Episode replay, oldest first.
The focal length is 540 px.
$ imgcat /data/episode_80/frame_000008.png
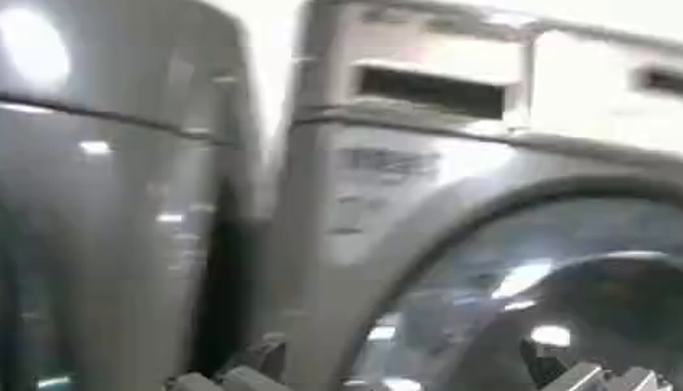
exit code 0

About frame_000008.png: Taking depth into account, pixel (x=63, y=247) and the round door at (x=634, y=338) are 508 millimetres apart.
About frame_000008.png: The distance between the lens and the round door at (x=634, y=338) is 462 millimetres.
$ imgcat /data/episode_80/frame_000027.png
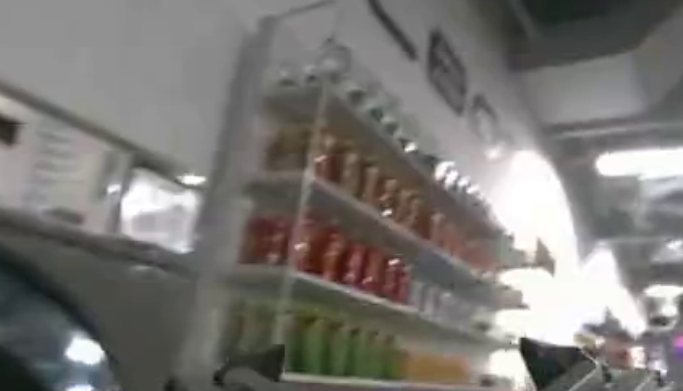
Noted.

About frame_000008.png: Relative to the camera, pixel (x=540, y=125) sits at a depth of 499 millimetres.
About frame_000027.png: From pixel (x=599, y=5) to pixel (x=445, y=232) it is 2929 millimetres.
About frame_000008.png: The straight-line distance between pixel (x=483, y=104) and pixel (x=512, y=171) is 71 millimetres.
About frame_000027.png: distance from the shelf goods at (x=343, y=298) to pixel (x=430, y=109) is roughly 1710 millimetres
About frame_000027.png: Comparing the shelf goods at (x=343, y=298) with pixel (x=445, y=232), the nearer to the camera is the shelf goods at (x=343, y=298).
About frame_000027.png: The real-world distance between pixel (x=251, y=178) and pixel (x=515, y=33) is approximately 3860 millimetres.
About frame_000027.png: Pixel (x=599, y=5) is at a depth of 4502 millimetres.
